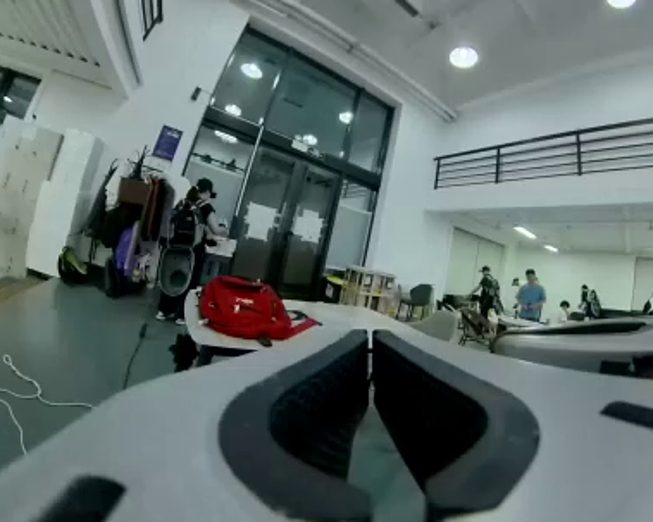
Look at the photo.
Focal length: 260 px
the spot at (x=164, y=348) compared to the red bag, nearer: red bag
